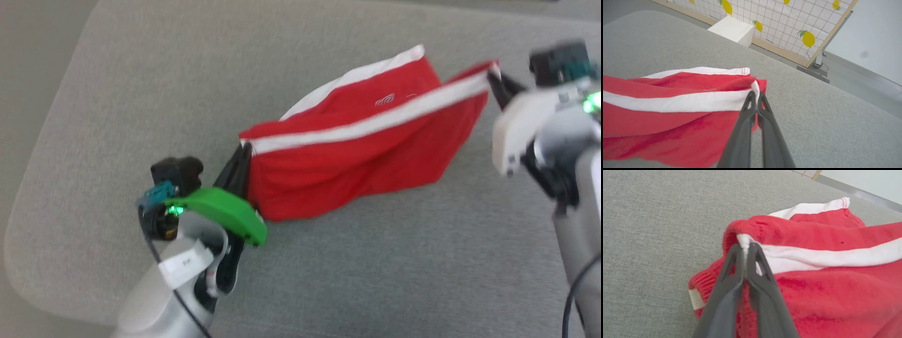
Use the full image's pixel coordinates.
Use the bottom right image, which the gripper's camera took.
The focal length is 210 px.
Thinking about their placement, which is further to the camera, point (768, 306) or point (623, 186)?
point (623, 186)

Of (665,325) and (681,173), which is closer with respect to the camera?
(665,325)

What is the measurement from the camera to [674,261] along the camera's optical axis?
0.177 meters

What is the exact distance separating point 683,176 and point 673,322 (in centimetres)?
17.7

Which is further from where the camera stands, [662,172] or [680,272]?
[662,172]

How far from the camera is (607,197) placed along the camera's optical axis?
0.187m

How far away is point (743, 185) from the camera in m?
0.282

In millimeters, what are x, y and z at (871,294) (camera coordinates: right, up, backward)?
(85, -29, -155)

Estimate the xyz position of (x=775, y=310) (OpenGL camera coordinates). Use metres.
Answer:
(0.007, -0.019, -0.071)

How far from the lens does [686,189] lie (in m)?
0.231

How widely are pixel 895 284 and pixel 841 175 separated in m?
1.104

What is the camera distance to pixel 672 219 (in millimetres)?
200

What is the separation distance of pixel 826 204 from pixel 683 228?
22.6 cm

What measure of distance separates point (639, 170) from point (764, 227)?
0.188m

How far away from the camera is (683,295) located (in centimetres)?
16.6

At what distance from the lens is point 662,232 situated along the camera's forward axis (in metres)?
0.188

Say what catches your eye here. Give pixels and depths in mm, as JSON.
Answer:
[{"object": "garment", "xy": [848, 293], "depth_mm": 150}]

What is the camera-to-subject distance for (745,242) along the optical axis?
0.347ft
